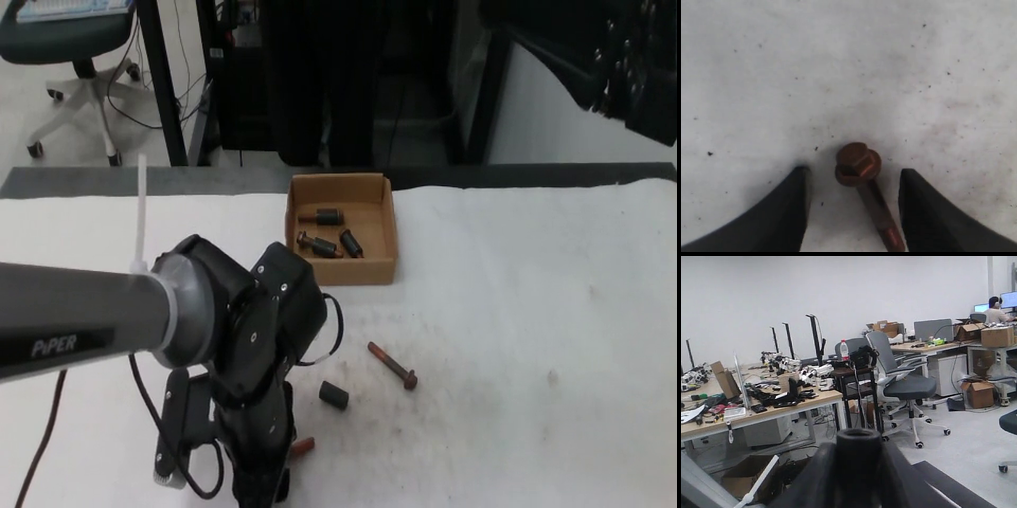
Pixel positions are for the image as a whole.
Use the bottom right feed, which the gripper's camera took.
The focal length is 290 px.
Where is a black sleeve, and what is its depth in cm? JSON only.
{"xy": [857, 493], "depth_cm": 10.9}
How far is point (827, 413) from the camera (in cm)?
360.4
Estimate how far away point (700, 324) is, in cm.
382.0
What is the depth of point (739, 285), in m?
3.91
